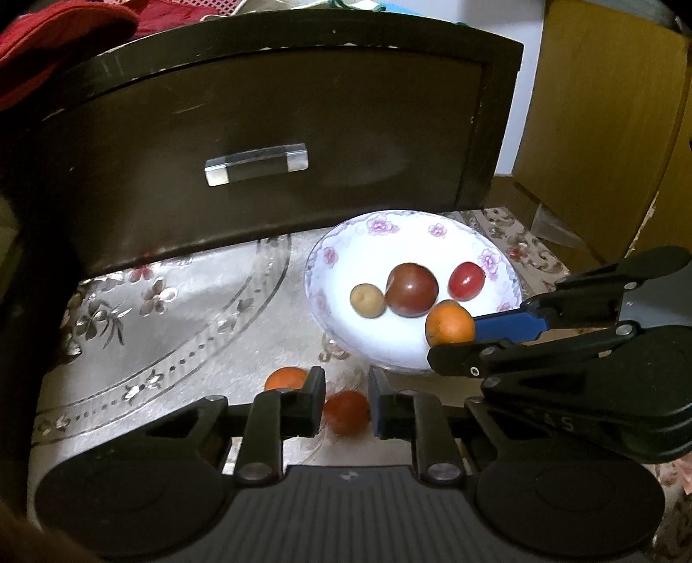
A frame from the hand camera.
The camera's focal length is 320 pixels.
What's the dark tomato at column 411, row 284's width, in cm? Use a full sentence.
The dark tomato at column 411, row 284 measures 4.1 cm across.
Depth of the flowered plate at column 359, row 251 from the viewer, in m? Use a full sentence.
The range from the camera to the flowered plate at column 359, row 251 is 0.304 m.
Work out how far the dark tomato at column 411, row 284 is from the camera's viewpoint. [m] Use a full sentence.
The estimated depth of the dark tomato at column 411, row 284 from the camera is 0.240 m.
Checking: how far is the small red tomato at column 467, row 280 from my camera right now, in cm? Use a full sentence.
The camera sees the small red tomato at column 467, row 280 at a depth of 25.8 cm.
